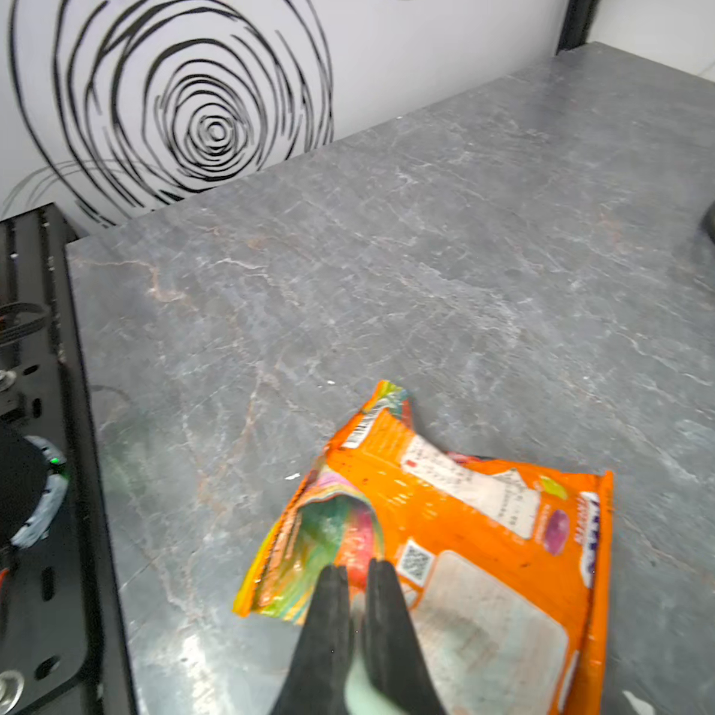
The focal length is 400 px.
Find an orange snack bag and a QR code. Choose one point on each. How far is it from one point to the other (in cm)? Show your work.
Orange snack bag: pixel (493, 533), depth ≈ 16.3 cm
QR code: pixel (417, 561), depth ≈ 15.9 cm
Offset in the image plane ≈ 3.3 cm
Depth offset = 16.3 − 15.9 = 0.4 cm
Total distance = √(offset in the image plane² + depth offset²) = √(3.3² + 0.4²) = 3.3 cm
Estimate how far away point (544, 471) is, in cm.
20.1
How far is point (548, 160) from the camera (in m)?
0.40
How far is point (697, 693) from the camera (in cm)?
16.7
